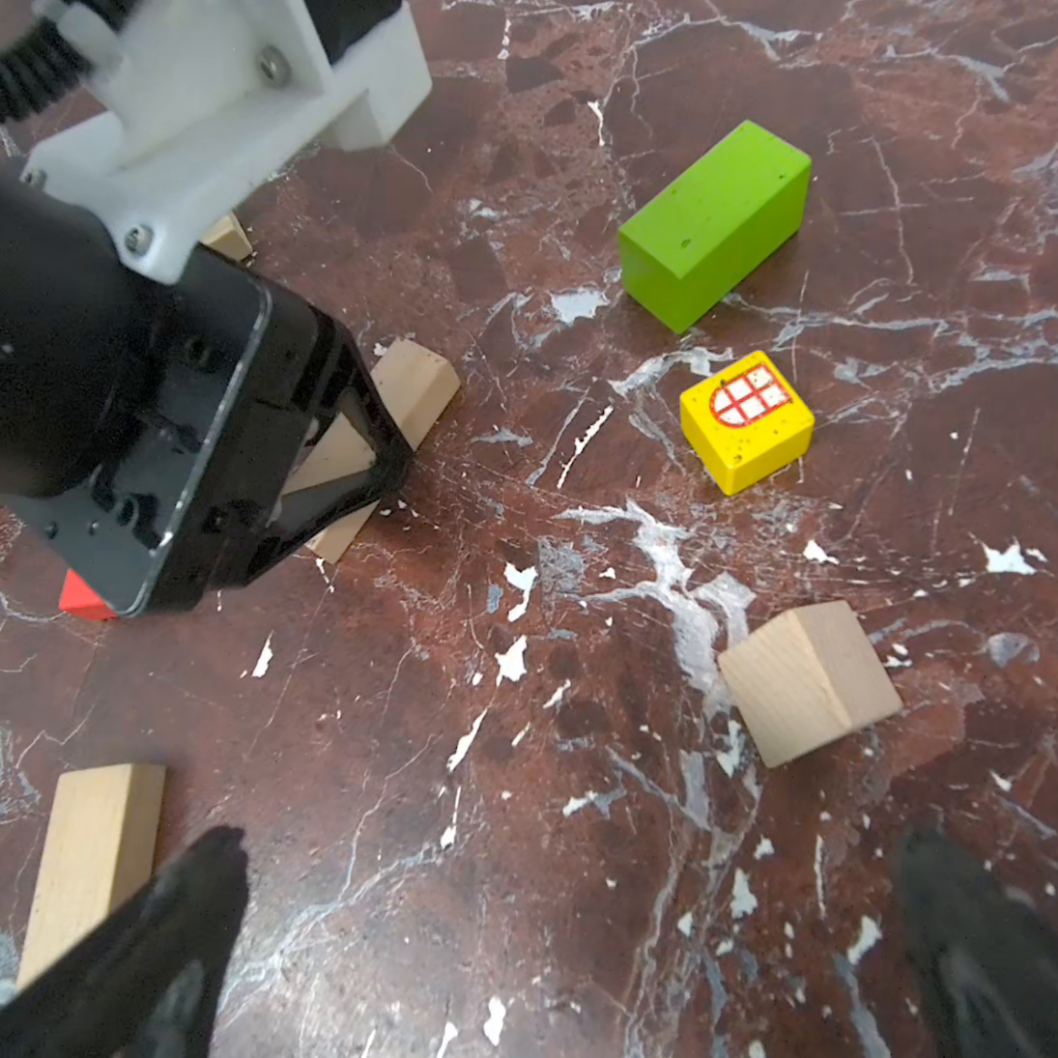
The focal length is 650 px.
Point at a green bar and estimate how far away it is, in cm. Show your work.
Position in the image: (719, 221)
Endpoints: (676, 179), (755, 266)
Size in pixels = √((755 - 676)² + (266 - 179)²) = 118 px
Actual size ≈ 3.9 cm
Distance = focal length · actual size / size in pixels = 650 · 3.9 / 118 = 21.5 cm
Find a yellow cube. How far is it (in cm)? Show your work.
Position in the image: (745, 414)
Endpoints: (696, 450), (796, 393)
Size in pixels = √((796 - 696)² + (450 - 393)²) = 115 px
Actual size ≈ 3.3 cm
Distance = focal length · actual size / size in pixels = 650 · 3.3 / 115 = 18.7 cm
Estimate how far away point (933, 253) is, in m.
0.23
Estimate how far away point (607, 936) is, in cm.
16.5
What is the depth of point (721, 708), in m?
0.18
